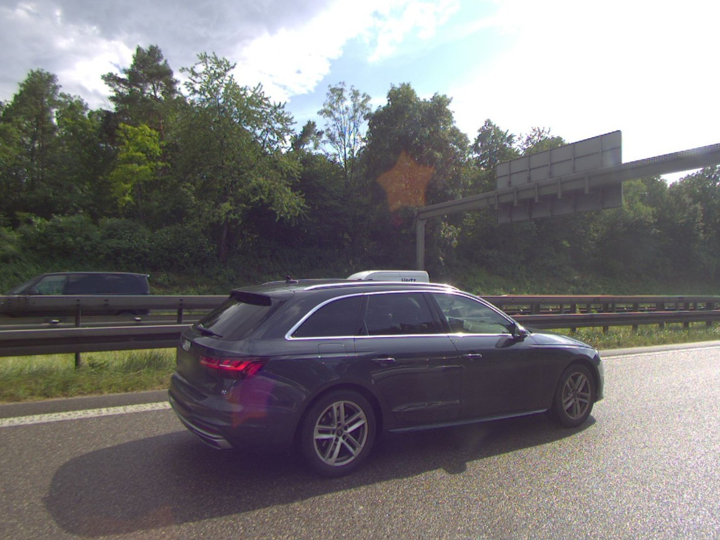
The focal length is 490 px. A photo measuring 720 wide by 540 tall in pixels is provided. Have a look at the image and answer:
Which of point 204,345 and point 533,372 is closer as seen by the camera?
point 204,345

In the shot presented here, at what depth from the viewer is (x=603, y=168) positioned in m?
23.0

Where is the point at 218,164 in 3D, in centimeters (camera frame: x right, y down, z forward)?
(-1010, -719, 3512)

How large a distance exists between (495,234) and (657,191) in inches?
1044

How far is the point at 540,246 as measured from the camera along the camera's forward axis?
2114 inches

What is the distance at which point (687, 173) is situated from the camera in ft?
247

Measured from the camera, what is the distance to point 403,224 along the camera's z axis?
44879 mm

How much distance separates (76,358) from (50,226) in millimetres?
26752

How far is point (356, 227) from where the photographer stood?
43624mm

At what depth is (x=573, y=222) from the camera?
178ft

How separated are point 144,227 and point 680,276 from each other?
6601cm

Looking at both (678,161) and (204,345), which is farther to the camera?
(678,161)

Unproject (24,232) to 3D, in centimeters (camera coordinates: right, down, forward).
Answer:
(-2003, -215, 2916)

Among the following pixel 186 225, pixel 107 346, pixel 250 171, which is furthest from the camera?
pixel 186 225

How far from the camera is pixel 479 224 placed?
51.0 meters

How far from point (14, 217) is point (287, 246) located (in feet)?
66.8

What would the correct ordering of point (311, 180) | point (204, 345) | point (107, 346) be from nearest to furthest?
point (107, 346), point (204, 345), point (311, 180)

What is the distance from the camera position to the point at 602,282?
5426 centimetres

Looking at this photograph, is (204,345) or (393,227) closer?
(204,345)

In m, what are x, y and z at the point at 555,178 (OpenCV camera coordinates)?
(9.84, -4.45, 25.22)

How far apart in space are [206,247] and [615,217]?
46.3m

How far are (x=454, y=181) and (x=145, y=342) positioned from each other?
40.5 meters

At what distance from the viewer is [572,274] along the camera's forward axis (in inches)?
2083
